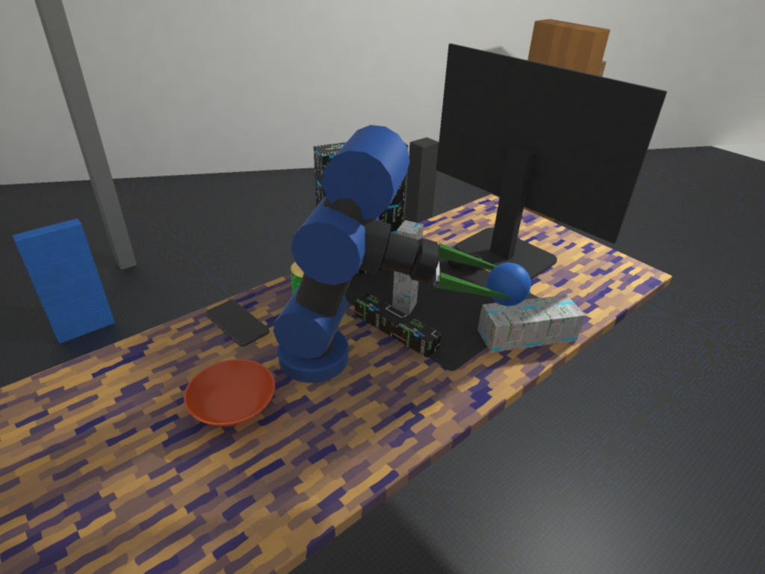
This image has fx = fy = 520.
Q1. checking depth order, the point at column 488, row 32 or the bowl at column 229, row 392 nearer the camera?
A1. the bowl at column 229, row 392

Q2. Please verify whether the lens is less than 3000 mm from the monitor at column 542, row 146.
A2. yep

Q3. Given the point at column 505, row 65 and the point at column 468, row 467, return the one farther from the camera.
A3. the point at column 468, row 467

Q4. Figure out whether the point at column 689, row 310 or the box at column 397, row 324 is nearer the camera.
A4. the box at column 397, row 324

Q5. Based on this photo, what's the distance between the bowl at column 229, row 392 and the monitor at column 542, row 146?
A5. about 819 mm

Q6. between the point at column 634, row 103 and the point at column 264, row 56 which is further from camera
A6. the point at column 264, row 56

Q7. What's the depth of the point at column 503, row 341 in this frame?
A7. about 1013 mm

